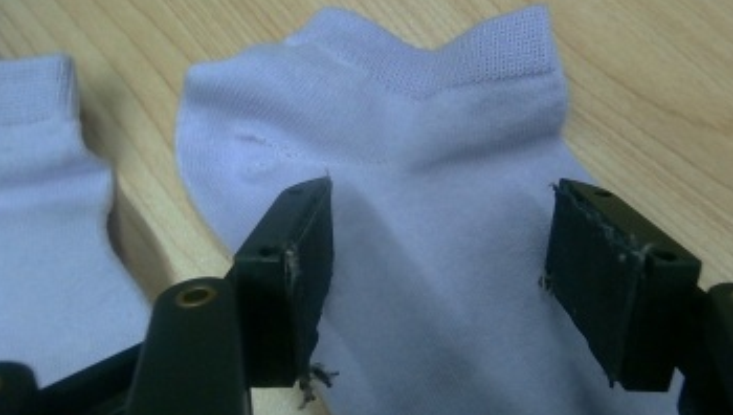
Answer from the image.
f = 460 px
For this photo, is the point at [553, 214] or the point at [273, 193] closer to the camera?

the point at [553, 214]

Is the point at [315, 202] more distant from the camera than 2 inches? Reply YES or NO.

YES

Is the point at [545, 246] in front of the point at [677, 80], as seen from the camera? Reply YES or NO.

YES

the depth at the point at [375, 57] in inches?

about 4.6 inches

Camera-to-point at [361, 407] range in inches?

about 4.0 inches

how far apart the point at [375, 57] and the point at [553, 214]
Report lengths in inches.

about 2.4 inches

